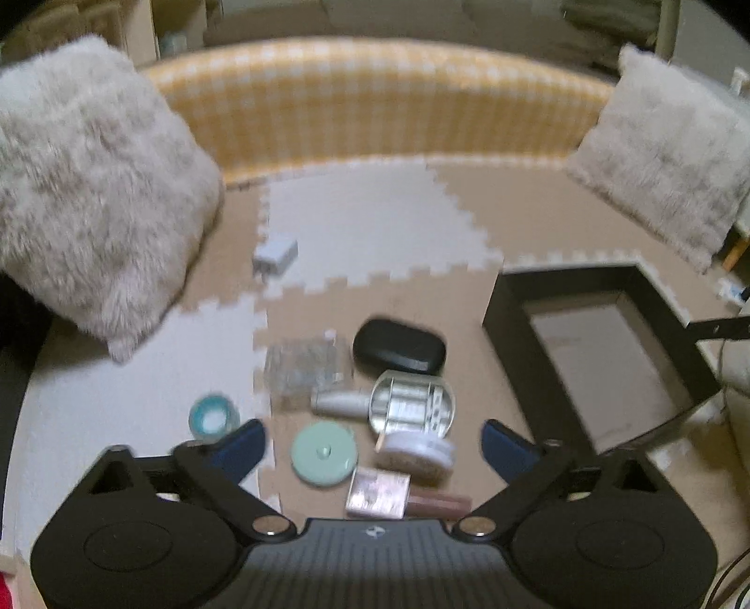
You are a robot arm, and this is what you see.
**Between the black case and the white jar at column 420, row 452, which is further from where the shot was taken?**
black case

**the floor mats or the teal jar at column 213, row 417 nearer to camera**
teal jar

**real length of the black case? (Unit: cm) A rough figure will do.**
8

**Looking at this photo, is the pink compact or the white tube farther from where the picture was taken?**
white tube

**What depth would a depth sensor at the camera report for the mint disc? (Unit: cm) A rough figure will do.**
25

